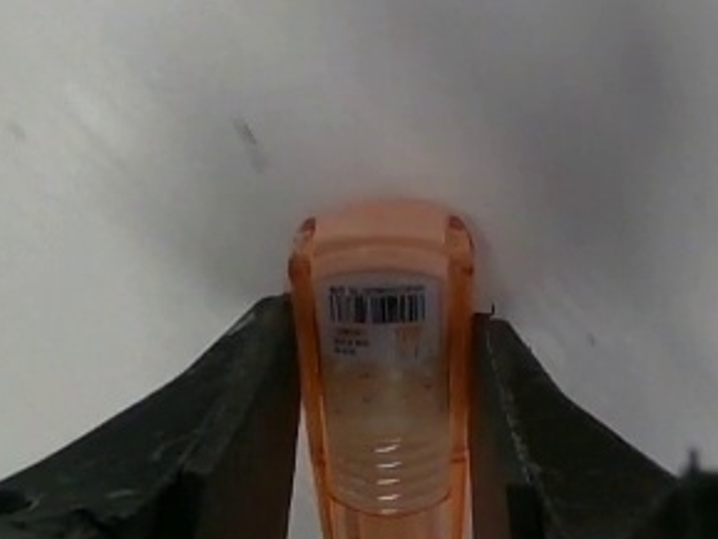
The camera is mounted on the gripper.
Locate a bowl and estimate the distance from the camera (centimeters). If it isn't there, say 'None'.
None
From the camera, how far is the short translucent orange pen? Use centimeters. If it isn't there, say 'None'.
about 14.3 centimetres
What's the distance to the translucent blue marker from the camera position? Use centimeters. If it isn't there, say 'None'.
None
